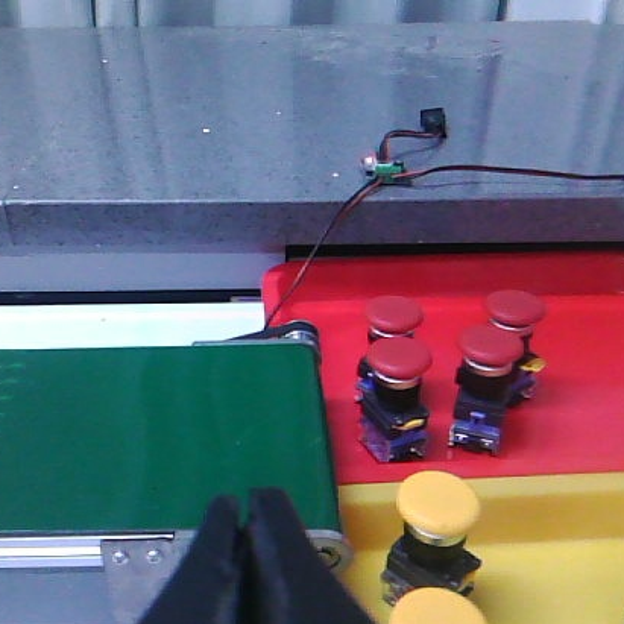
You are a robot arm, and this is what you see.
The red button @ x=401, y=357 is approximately 4 centimetres in width.
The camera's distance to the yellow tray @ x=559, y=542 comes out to 41 centimetres.
